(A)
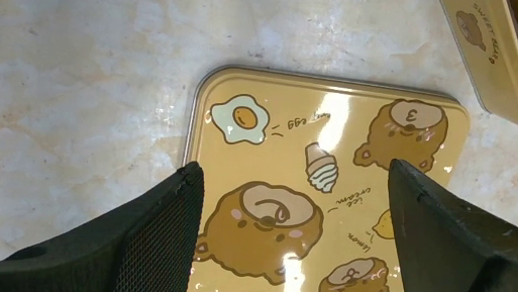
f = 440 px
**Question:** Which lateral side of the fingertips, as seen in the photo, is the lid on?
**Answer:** Right.

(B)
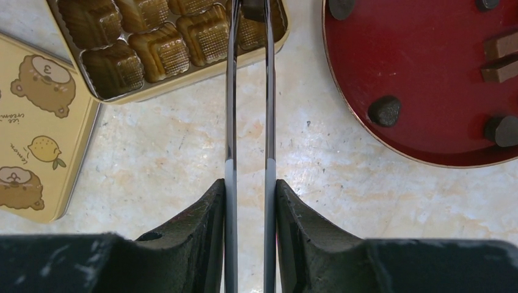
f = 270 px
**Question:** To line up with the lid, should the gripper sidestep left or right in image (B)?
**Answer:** Left.

